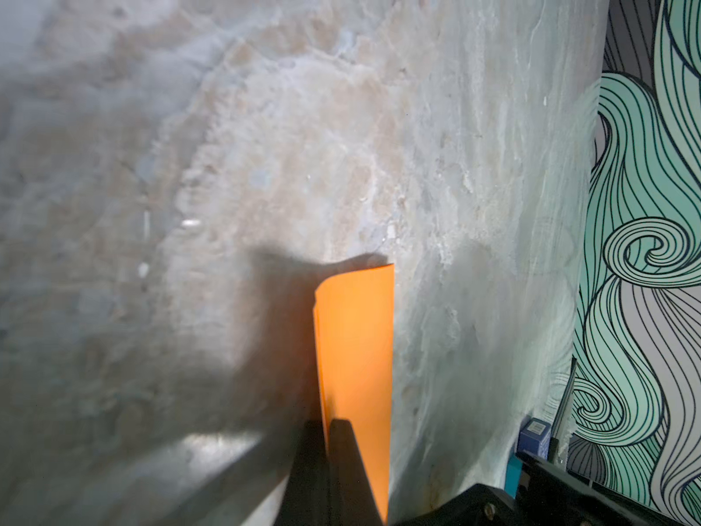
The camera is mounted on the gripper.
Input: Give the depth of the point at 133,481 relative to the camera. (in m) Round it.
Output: I'd estimate 0.06 metres.
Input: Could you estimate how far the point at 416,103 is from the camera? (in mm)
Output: Somewhere near 127 millimetres.
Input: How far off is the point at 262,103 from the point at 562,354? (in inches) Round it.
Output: That's roughly 23 inches.
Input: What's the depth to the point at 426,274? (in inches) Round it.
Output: It's roughly 6 inches from the lens.
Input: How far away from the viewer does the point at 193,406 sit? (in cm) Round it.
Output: The depth is 7 centimetres.
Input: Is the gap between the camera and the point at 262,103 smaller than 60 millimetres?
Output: No.
